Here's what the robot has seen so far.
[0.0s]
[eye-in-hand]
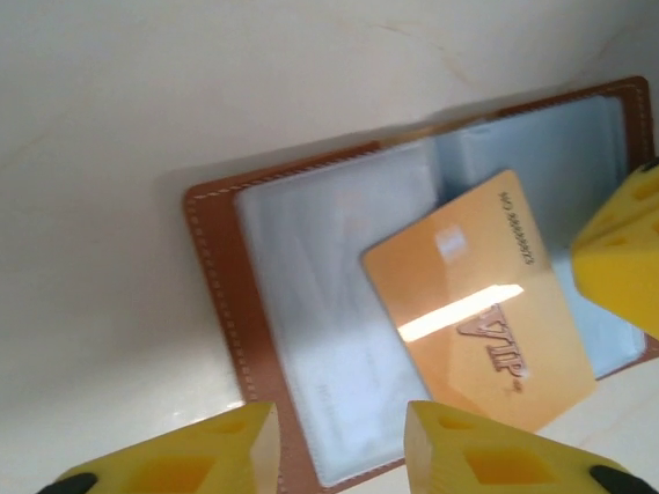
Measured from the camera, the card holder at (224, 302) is 13 centimetres away.
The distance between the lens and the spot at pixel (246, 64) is 13 centimetres.
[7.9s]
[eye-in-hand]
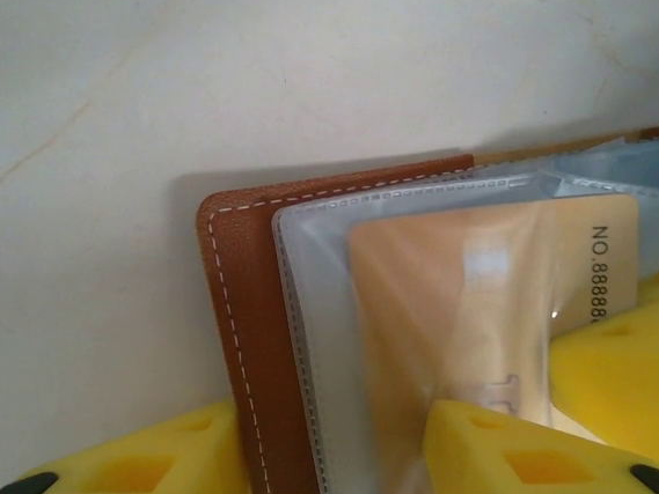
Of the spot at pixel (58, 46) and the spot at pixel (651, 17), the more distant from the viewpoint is the spot at pixel (651, 17).
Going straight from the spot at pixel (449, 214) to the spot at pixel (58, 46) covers 8 centimetres.
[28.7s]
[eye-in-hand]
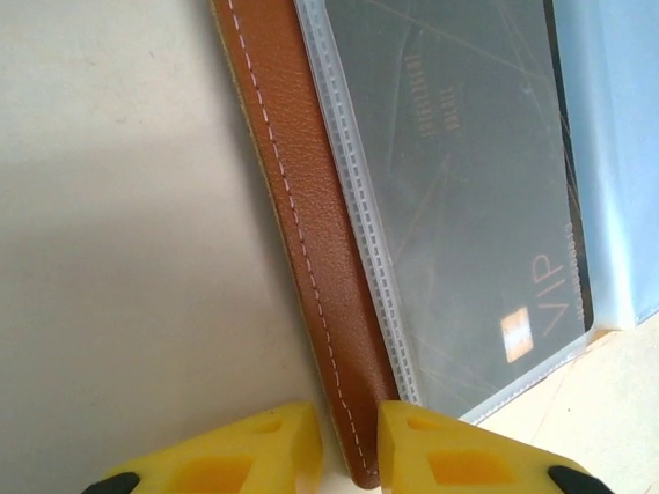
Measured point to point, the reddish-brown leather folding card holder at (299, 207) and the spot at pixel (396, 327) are 3 centimetres apart.
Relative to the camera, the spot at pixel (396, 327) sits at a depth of 9 centimetres.
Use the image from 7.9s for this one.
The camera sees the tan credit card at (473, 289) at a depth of 9 centimetres.
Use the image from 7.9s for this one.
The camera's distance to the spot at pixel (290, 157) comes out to 9 centimetres.
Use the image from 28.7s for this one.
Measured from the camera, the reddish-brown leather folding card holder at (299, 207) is 8 centimetres away.
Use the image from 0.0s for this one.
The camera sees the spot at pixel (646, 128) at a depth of 16 centimetres.
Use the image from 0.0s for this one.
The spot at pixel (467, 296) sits 14 centimetres from the camera.
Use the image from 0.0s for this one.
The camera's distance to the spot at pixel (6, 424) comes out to 12 centimetres.
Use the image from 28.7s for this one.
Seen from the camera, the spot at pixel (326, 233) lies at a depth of 8 centimetres.
